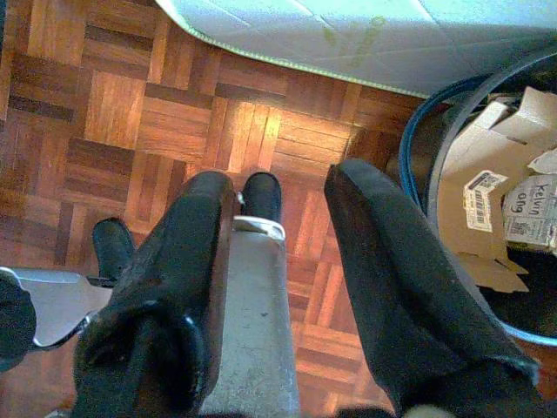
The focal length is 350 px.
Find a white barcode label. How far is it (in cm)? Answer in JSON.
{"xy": [476, 191], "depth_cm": 52.3}
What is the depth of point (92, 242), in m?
0.68
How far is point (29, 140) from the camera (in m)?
0.66
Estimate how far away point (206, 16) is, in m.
0.47
